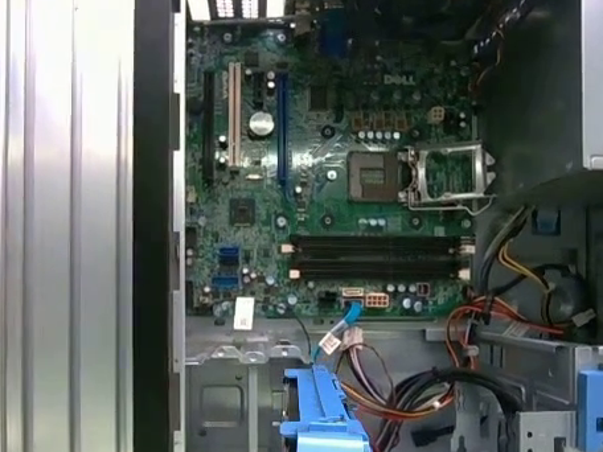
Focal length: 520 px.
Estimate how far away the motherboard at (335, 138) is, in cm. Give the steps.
Real span ≈ 23.6 cm
Edge pixels: (335, 29), (335, 316)
Span in pixels = 316 − 29 = 287 px
Distance = focal length × real span ÷ span in pixels = 520 × 23.6 ÷ 287 = 42.8 cm
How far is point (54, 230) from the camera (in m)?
0.448
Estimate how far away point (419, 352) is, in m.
0.457
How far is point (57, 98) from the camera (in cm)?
44.8
